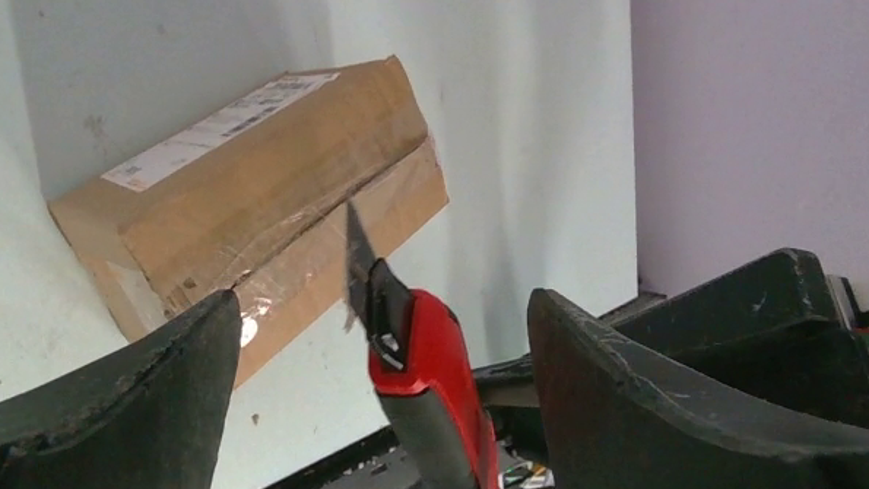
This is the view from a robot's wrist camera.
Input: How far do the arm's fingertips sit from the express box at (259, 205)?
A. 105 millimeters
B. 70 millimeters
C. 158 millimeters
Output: C.
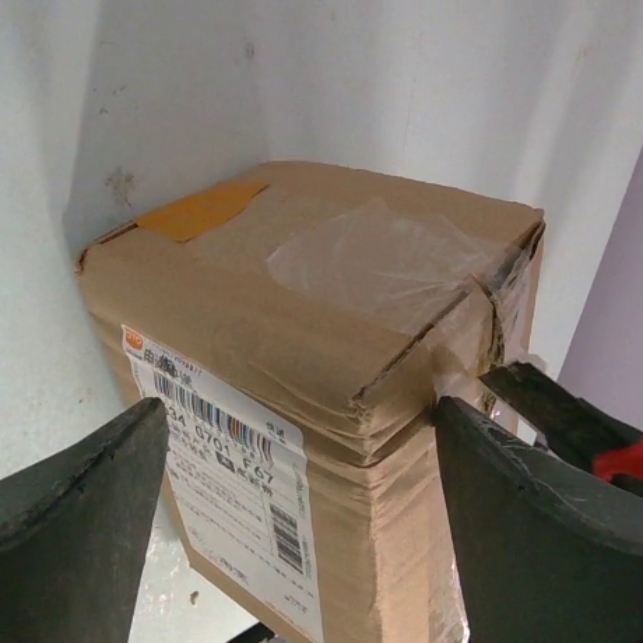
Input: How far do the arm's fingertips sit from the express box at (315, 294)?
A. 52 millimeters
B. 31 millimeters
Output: B.
